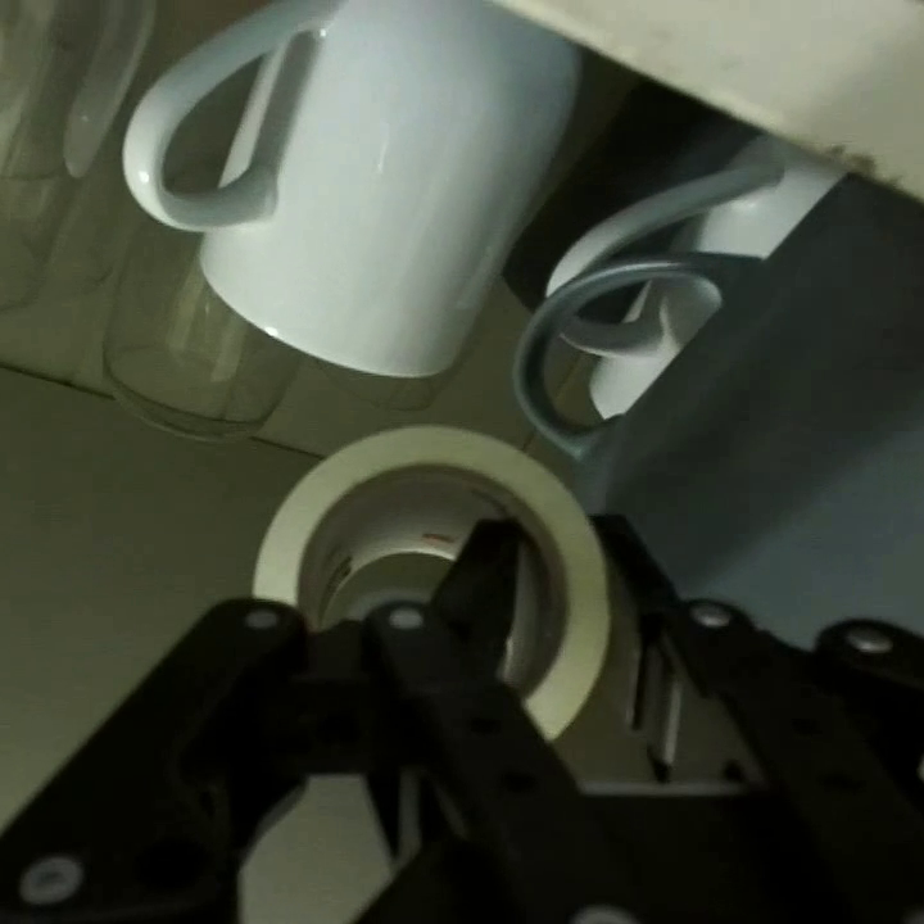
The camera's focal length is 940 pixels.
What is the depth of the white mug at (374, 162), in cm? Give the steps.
Physical size ~ 9.6 cm
Edge pixels: (188, 56), (514, 243)
Apparent size = sqrt((514 - 188)**2 + (243 - 56)**2) = 376 px
Depth = focal length * physical size / apparent size = 940 * 9.6 / 376 = 24.0 cm
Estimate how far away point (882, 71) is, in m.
0.126
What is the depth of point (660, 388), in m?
0.212
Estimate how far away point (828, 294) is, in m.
0.186
